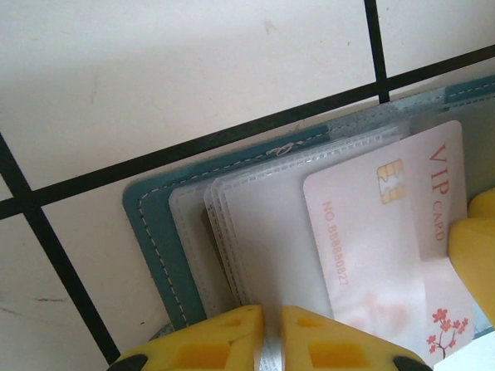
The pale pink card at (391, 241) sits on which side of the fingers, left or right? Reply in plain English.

To reach the pale pink card at (391, 241), the hand has to go right.

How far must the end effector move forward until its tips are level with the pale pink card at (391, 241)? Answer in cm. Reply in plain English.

Moving straight along its axis, the tool tip reaches the level of the pale pink card at (391, 241) after 1.4 cm.

